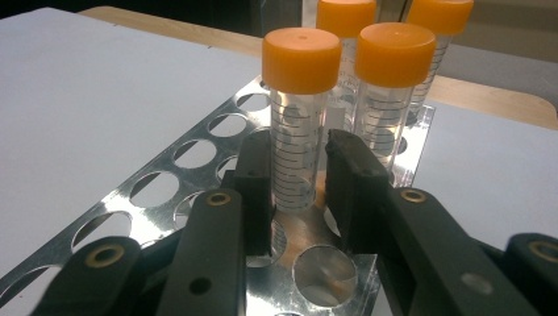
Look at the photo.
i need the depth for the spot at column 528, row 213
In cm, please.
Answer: 18.8 cm from the camera.
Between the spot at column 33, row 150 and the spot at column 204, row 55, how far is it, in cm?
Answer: Roughly 21.2 cm in a straight line.
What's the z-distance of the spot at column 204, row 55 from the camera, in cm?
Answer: Estimated at 36.9 cm.
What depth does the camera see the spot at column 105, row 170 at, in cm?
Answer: 22.3 cm from the camera.
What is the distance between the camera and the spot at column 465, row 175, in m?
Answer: Maybe 0.213 m.
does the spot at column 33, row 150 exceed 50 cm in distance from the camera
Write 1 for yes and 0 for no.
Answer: 0
